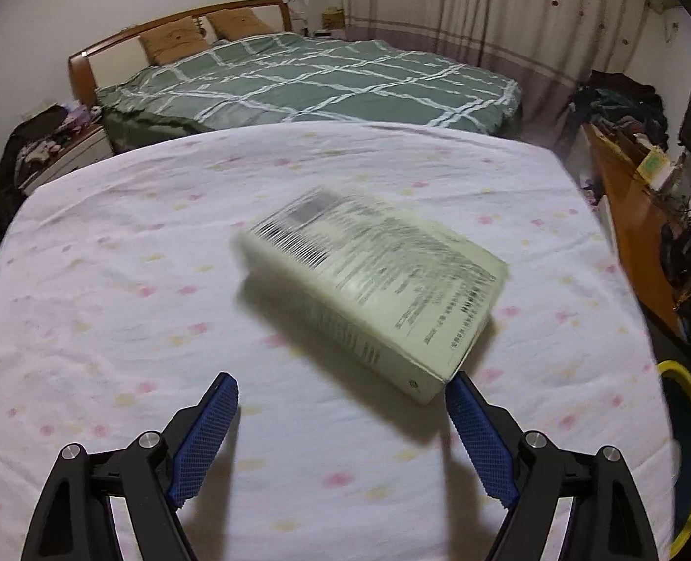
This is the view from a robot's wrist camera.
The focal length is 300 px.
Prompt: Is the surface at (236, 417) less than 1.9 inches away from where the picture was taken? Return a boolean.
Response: False

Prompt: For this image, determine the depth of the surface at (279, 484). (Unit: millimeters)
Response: 97 millimeters

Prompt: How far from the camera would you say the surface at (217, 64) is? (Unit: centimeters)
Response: 134.9 centimeters

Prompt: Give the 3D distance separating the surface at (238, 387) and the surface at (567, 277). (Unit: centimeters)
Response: 21.2 centimeters

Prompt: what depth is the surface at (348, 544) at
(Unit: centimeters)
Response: 8.2 centimeters

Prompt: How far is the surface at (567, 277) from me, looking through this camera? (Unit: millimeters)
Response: 168 millimeters

